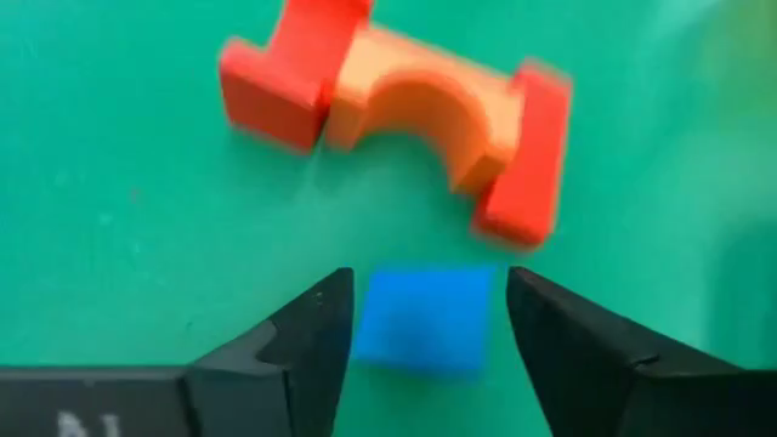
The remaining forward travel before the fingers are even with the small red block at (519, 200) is 1.2 in.
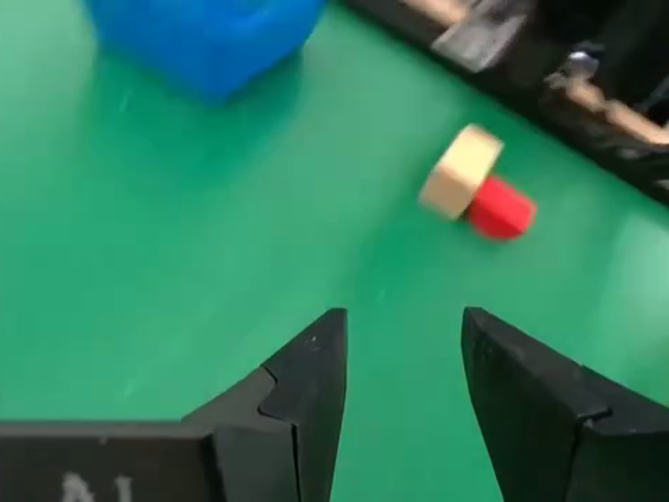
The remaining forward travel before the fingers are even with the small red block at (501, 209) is 6.8 in.
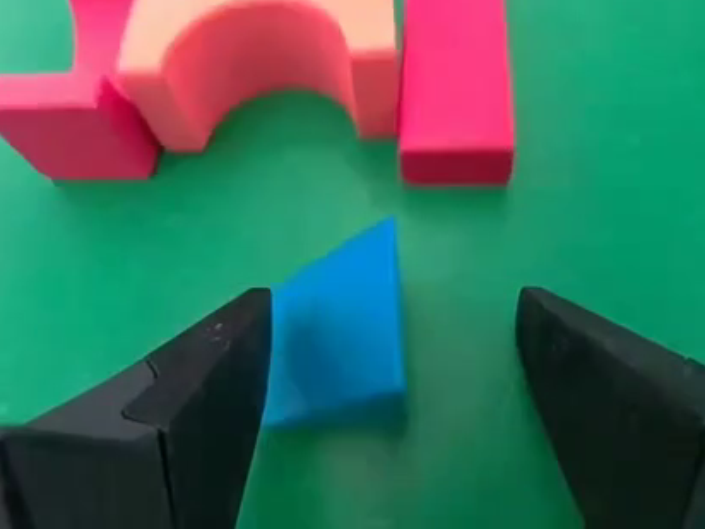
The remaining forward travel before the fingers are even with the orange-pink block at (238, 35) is 1.6 in.
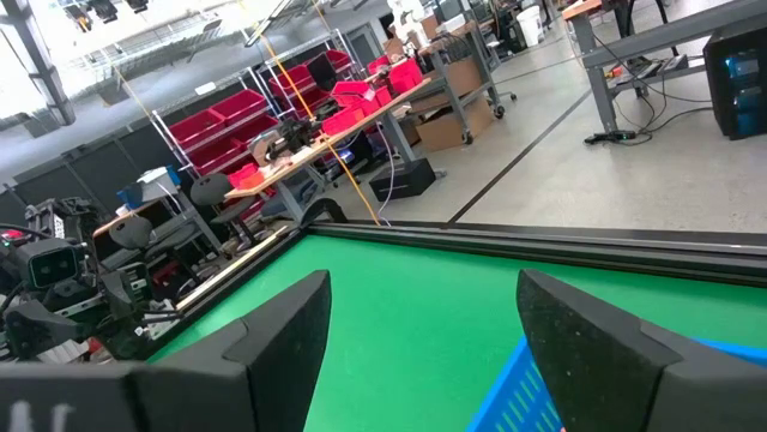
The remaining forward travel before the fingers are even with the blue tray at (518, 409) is 2.2 in.
